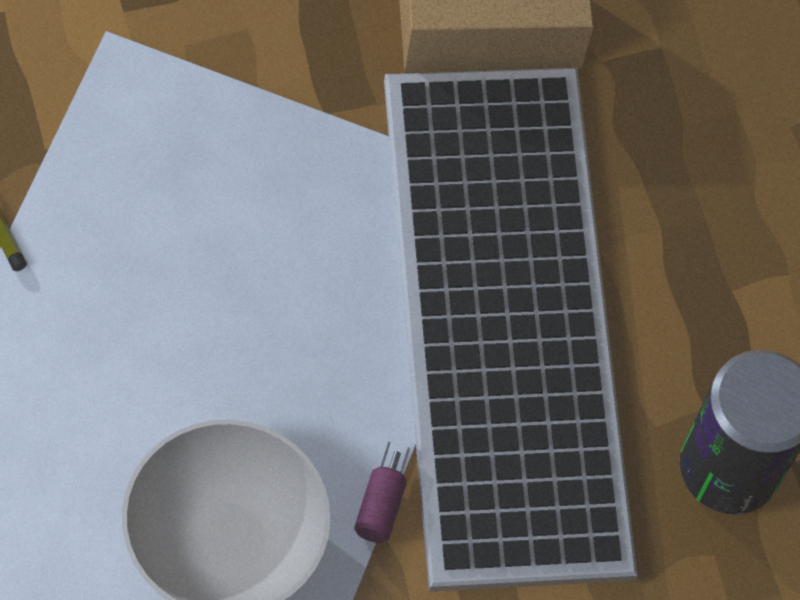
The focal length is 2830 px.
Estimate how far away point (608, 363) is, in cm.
181.7
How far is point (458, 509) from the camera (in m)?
1.767
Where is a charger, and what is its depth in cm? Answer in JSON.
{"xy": [382, 500], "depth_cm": 175.1}
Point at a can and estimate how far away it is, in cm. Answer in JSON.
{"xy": [744, 433], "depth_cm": 168.8}
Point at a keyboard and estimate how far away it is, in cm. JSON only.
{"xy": [507, 331], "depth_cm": 182.1}
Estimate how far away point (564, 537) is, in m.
1.768
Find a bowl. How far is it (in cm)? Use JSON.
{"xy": [225, 514], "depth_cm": 176.5}
